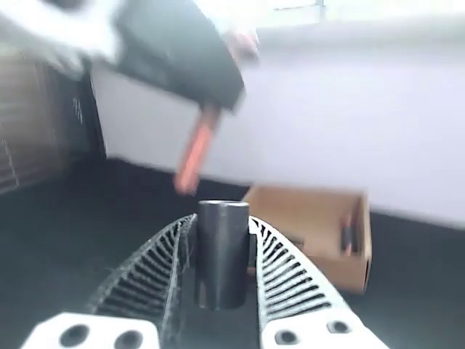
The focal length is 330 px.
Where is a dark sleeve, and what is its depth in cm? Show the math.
Location: (221, 251)
Edge pixels: (222, 200), (224, 309)
Size in pixels = sqrt((224 - 222)^2 + (309 - 200)^2) = 109 px
Physical size: about 3.9 cm
Depth = focal length * physical size / size in pixels = 330 * 3.9 / 109 = 11.8 cm
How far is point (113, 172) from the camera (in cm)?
79.8
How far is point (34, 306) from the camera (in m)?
0.371
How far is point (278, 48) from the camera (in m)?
0.480
